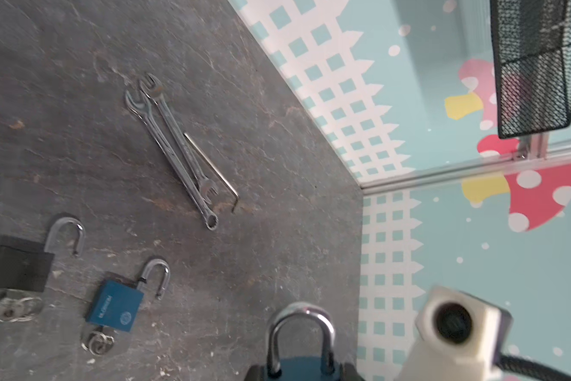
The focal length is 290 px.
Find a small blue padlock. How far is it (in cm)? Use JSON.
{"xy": [301, 380], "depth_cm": 8.3}
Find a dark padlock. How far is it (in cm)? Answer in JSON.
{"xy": [22, 261], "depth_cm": 20.8}
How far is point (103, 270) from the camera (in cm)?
26.2
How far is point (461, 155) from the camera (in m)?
0.758
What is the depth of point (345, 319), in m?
0.683
